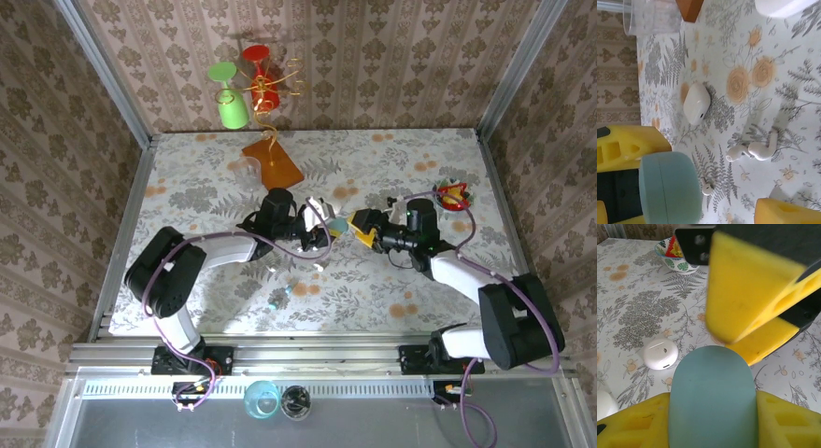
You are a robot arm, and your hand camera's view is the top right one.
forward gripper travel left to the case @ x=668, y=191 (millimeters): 7
